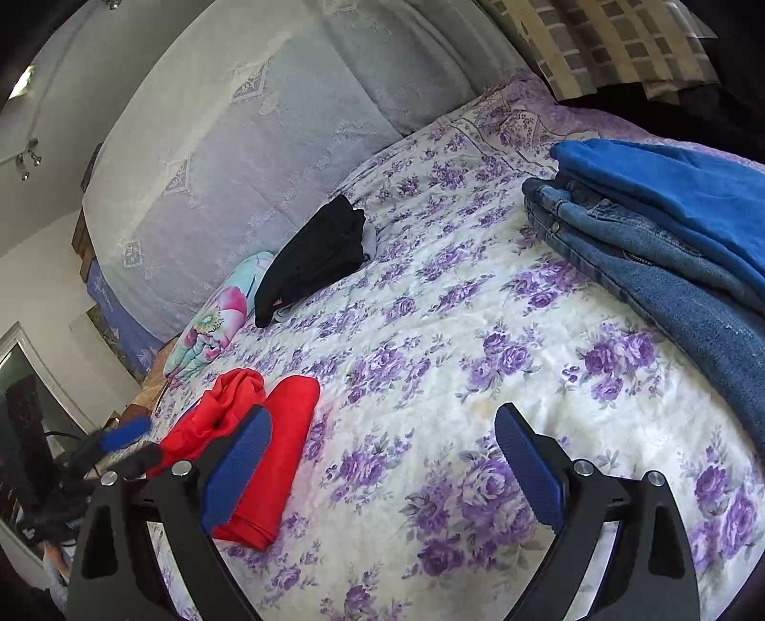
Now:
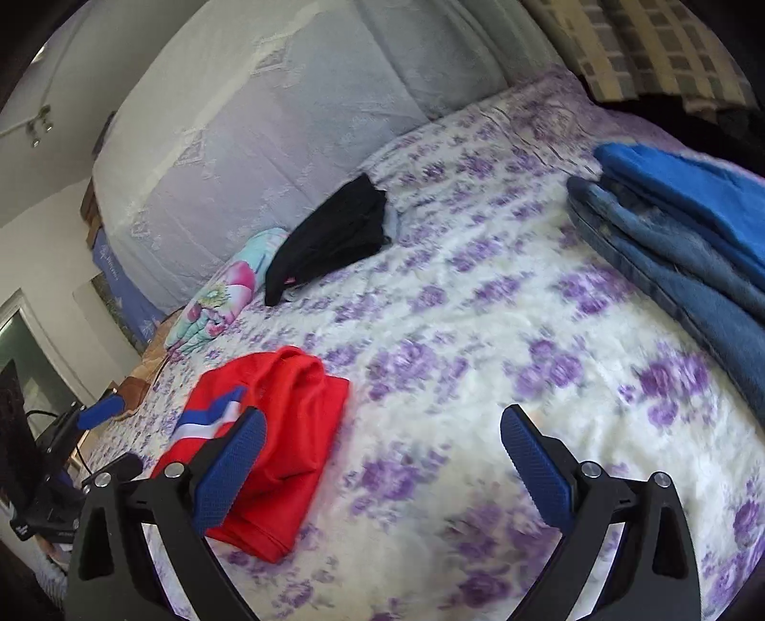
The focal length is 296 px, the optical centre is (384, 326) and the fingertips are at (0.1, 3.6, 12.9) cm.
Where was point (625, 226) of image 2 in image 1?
[573, 220]
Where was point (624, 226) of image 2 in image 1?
[572, 220]
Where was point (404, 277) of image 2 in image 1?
[381, 290]
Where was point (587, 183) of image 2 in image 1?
[541, 183]
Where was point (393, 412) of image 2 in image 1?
[367, 411]
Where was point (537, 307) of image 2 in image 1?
[492, 306]
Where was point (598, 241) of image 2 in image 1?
[550, 238]
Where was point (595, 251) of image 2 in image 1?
[551, 247]
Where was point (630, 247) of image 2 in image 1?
[578, 239]
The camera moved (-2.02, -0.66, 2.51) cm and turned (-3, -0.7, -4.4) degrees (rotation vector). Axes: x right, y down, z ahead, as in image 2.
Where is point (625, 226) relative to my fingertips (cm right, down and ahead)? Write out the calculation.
Match in image 1: (573, 220)
Lens distortion: too large to triangulate
Depth by eye ~ 14.8 cm
Right of the camera ~ 17.1 cm
Down from the camera ~ -7.1 cm
From the fingertips = (right, down, depth) - fingertips = (17.1, -7.1, 14.8) - (0.1, 3.6, 12.9) = (17.0, -10.7, 1.9) cm
Would closing now pinch that exact spot? no
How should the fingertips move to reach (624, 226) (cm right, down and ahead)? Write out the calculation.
Match in image 1: (572, 220)
Lens distortion: too large to triangulate
Depth by eye ~ 14.9 cm
Right of the camera ~ 17.1 cm
Down from the camera ~ -7.1 cm
From the fingertips = (right, down, depth) - fingertips = (17.1, -7.1, 14.9) - (0.1, 3.6, 12.9) = (17.0, -10.7, 2.0) cm
Would closing now pinch that exact spot? no
